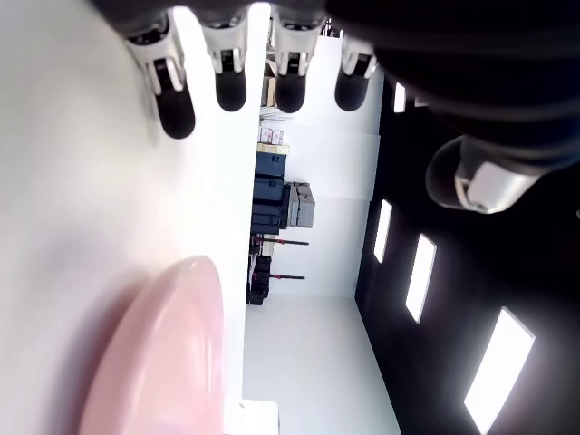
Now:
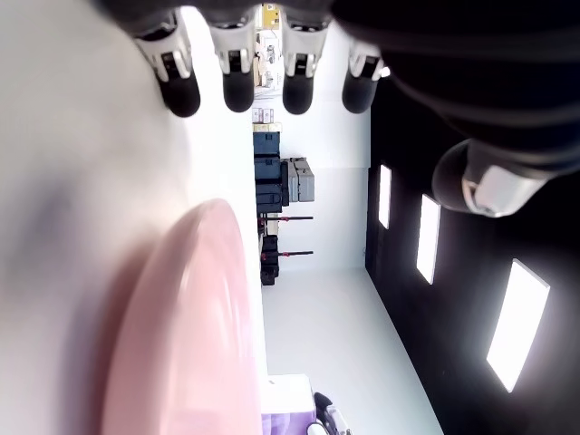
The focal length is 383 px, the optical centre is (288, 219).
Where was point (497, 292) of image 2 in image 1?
[482, 338]
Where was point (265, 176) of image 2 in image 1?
[266, 197]
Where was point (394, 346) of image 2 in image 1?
[374, 380]
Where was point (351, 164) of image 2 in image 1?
[352, 195]
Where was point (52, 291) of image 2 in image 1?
[49, 328]
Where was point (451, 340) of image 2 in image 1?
[431, 380]
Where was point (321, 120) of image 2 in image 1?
[327, 149]
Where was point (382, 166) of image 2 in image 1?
[384, 201]
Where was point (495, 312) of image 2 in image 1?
[478, 357]
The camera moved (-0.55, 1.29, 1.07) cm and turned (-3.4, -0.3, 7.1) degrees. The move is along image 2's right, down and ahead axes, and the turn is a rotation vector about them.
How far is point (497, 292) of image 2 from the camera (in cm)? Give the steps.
Same point in image 1: (482, 338)
Lens distortion: too large to triangulate
Estimated depth: about 217.8 cm
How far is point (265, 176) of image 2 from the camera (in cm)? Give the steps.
Same point in image 1: (266, 197)
Lens distortion: small
Without the rotation = (266, 197) rotated by (3.4, 0.3, -7.1) degrees = (264, 177)
Disparity in x = 264 - 265 = -1 px, too small to triangulate
Estimated depth: about 359.1 cm
